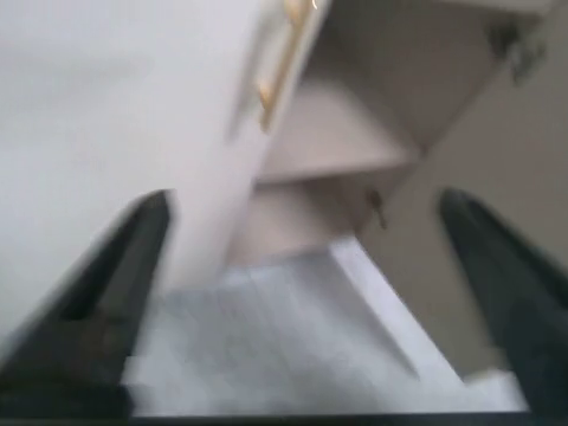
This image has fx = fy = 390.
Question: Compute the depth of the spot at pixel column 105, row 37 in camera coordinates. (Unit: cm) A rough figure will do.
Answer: 30 centimetres

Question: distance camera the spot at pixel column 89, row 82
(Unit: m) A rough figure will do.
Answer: 0.33 metres

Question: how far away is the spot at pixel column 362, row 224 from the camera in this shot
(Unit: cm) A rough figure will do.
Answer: 94 centimetres

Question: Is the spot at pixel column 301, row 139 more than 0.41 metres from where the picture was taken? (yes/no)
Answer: yes

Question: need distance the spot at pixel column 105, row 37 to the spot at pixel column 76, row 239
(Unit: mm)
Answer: 302 millimetres

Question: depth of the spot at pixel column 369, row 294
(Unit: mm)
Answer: 1021 millimetres

